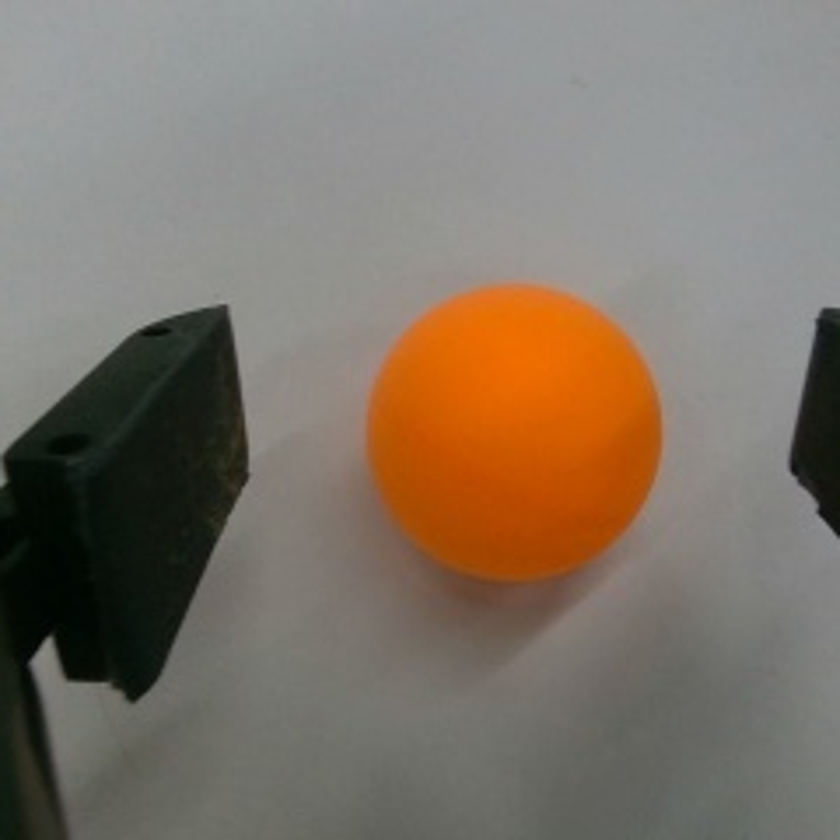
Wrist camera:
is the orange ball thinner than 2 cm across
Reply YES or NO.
NO
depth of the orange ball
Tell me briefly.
Estimated at 8.9 cm.
